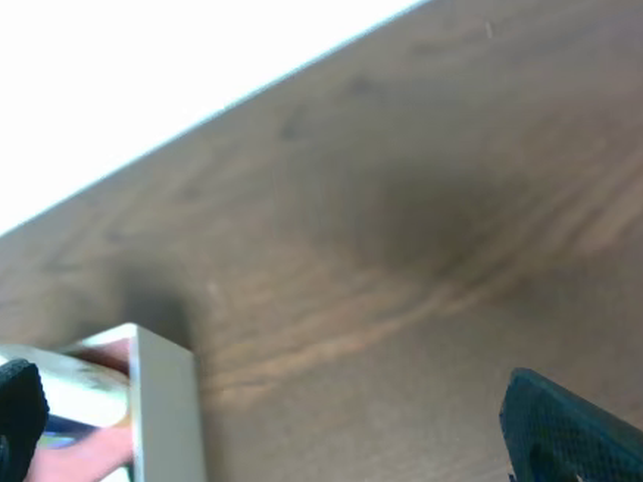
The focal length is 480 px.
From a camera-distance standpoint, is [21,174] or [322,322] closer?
[322,322]

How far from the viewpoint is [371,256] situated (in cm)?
43.6

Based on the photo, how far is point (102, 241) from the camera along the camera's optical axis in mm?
551

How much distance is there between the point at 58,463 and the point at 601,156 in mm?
556

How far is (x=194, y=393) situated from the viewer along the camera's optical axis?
16.51 inches

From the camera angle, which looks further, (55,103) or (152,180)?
(152,180)

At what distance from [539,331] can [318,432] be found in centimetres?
18.2

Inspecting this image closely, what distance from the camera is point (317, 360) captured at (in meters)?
0.408

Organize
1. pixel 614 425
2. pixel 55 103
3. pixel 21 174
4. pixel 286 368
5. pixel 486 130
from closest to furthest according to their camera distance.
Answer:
1. pixel 614 425
2. pixel 286 368
3. pixel 486 130
4. pixel 55 103
5. pixel 21 174

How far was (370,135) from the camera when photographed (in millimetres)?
499

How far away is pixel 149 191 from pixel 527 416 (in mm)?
542

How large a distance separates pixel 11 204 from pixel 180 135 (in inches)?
9.72

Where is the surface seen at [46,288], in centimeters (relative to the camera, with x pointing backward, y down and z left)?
(-54.4, 5.8, 33.4)

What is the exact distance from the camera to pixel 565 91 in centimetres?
45.3

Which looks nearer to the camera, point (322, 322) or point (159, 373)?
point (159, 373)

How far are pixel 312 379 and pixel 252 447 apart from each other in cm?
7.4

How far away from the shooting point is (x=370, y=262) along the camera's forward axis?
435 mm

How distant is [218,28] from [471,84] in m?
0.267

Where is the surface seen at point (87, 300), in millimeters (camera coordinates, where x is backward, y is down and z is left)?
(-515, 68, 265)

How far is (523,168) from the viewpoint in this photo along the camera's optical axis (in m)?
0.431

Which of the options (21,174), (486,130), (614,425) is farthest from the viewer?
(21,174)

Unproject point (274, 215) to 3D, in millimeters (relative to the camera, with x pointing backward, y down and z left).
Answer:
(-490, -27, 50)

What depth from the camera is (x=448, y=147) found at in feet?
1.522
